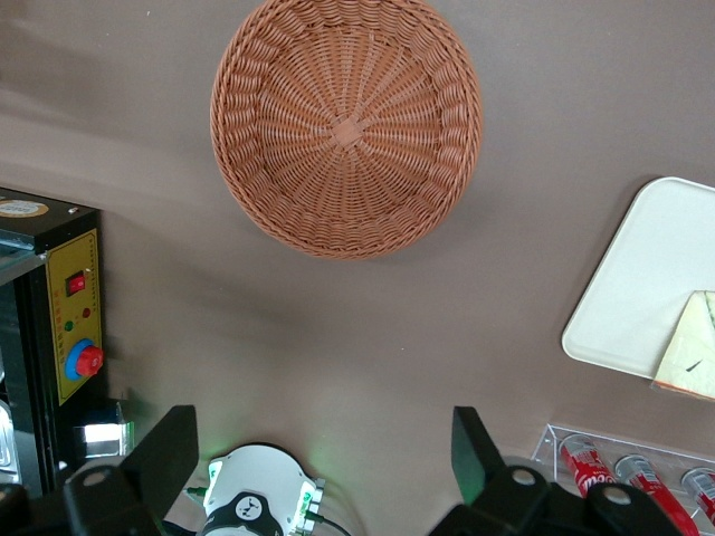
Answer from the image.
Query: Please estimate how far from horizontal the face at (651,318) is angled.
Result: 1 degree.
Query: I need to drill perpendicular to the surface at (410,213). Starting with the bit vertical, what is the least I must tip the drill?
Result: 48 degrees.
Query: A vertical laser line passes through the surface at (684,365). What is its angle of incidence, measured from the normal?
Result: 80 degrees.
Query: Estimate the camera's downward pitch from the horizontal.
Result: 67 degrees.
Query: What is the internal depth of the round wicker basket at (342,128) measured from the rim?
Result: 4.4 centimeters.
